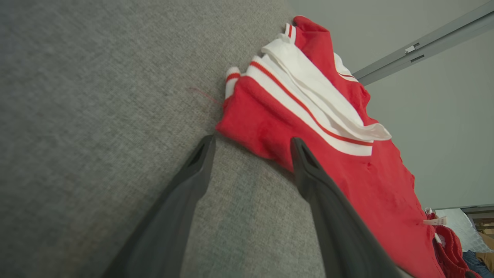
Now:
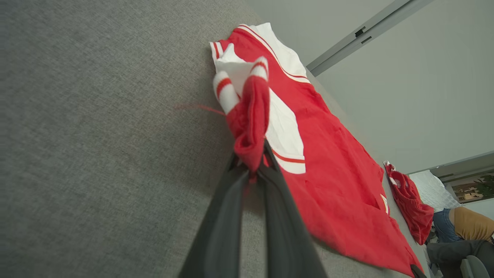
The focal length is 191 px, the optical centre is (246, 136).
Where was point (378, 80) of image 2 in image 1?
[422, 105]
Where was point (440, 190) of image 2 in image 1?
[469, 231]
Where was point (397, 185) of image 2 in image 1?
[442, 243]
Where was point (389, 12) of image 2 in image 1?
[451, 30]
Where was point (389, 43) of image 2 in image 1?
[444, 65]
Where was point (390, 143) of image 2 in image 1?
[423, 176]
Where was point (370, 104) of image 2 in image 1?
[408, 131]
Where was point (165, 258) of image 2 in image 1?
out of view
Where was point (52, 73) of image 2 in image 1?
out of view
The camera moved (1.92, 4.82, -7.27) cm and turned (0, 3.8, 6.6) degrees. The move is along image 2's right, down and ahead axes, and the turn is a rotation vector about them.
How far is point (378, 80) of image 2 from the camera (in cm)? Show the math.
In image 1: (422, 105)
Lens distortion: too large to triangulate
Depth by eye ≈ 70.9 cm
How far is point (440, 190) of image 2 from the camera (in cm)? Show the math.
In image 1: (469, 231)
Lens distortion: too large to triangulate
Depth by eye ≈ 114.6 cm
